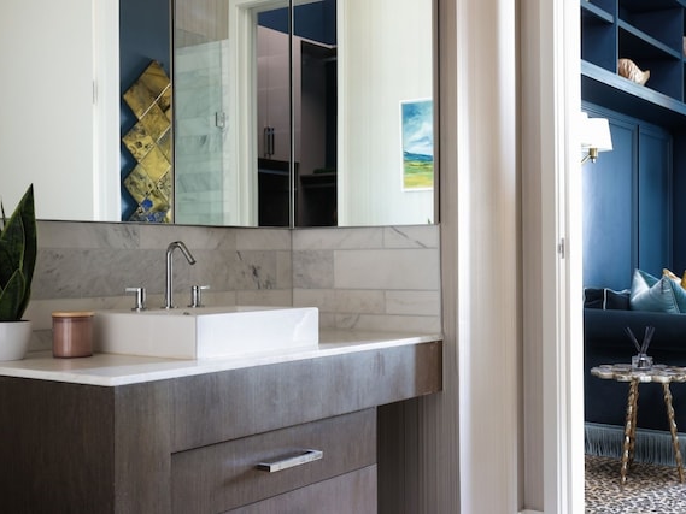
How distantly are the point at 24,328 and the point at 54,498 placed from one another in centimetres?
39

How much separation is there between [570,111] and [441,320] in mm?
811

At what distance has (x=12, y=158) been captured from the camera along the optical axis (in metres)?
2.12

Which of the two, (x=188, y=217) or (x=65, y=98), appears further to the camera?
(x=188, y=217)

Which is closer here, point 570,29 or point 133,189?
point 133,189

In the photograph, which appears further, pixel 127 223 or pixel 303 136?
pixel 303 136

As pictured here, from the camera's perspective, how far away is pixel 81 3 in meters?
2.28

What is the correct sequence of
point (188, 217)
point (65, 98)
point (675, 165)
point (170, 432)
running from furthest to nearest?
point (675, 165), point (188, 217), point (65, 98), point (170, 432)

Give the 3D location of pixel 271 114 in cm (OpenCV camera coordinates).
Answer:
(-22, -45, 295)

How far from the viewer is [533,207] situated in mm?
2964

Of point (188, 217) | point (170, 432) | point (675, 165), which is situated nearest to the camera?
point (170, 432)

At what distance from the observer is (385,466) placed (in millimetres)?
2840

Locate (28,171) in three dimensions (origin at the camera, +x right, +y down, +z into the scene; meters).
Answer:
(-0.73, -0.20, 2.15)

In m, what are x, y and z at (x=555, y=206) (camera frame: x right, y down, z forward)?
(0.66, -0.16, 2.92)

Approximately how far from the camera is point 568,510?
2915mm

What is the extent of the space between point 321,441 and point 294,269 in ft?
2.97

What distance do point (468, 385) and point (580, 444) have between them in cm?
51

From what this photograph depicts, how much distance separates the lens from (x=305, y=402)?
2.17m

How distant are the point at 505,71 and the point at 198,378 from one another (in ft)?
5.04

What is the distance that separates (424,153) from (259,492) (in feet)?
3.83

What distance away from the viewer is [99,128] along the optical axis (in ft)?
7.60

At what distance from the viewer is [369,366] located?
7.88 feet

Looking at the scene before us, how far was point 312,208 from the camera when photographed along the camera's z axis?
2990 millimetres
